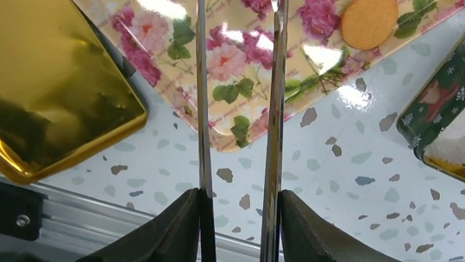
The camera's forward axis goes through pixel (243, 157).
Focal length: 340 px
Estimate the position of the orange cookie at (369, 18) with respect to the gripper's fingertips: three numbers x, y, z in centimetres, camera axes x right, y down, z forward.
Answer:
(9.5, -12.1, 10.1)
